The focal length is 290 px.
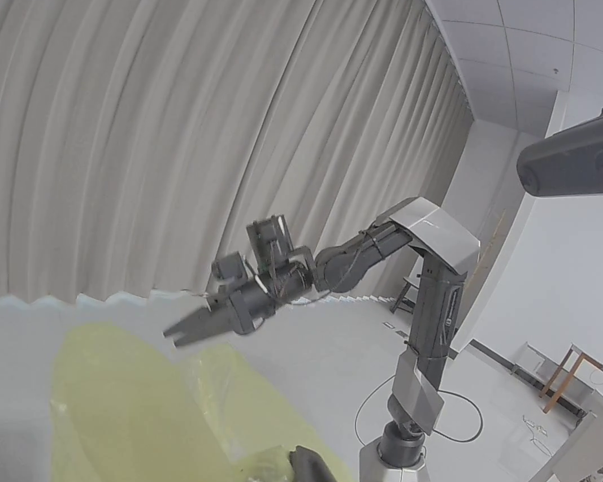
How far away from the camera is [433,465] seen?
1.11 meters

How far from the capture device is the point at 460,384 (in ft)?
6.83

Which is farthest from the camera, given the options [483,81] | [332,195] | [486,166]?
[486,166]

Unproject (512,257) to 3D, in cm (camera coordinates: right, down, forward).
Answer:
(250.0, 9.7, 306.8)

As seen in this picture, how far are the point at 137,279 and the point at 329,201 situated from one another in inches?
57.51

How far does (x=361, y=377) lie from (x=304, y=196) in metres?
1.28

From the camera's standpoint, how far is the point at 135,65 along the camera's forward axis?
108.0 cm

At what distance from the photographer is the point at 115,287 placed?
131.8 centimetres

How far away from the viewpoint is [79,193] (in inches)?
41.00

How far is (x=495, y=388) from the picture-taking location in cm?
224.9

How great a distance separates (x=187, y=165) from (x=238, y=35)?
2.397ft

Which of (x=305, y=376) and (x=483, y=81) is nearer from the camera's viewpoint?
(x=305, y=376)

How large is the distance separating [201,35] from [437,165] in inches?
117.44

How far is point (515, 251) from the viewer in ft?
9.93

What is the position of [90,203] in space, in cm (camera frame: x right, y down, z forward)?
(-91.7, -20.3, 111.3)

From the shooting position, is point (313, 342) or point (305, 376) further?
point (313, 342)

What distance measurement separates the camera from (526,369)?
2.87 metres

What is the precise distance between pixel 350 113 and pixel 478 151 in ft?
8.64

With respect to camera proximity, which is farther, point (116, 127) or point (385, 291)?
point (385, 291)

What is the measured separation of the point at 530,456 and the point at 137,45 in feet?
10.55

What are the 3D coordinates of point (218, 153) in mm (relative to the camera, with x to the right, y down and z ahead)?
(-424, -470, 1510)

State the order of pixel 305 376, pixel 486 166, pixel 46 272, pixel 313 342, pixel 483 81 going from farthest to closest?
pixel 486 166, pixel 483 81, pixel 313 342, pixel 305 376, pixel 46 272

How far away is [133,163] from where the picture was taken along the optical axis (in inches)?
47.29
